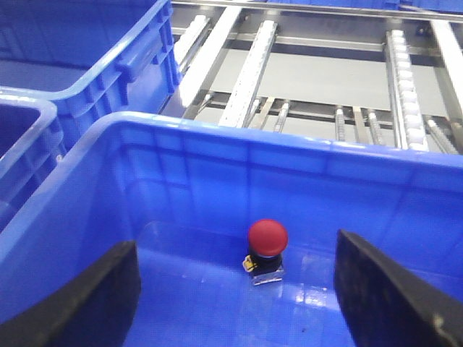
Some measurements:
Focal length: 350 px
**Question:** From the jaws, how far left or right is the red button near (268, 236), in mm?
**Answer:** right by 34 mm

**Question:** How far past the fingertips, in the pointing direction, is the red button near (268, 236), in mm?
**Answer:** 188 mm

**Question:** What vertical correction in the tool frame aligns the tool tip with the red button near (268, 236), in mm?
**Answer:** down by 107 mm

